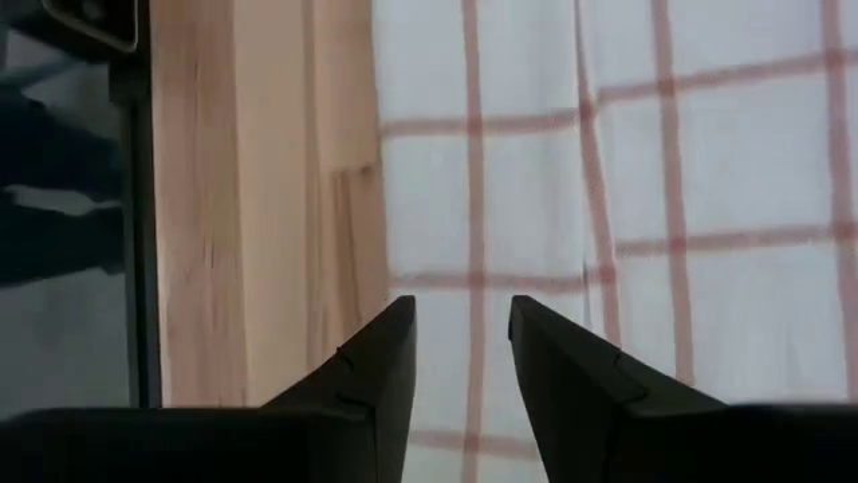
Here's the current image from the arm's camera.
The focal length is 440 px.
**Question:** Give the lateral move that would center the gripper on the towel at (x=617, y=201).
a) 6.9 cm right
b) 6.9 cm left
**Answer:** a

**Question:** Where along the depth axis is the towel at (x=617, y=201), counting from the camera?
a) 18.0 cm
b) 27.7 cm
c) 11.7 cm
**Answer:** a

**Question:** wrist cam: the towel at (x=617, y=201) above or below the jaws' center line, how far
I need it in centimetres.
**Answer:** 0.9 cm up

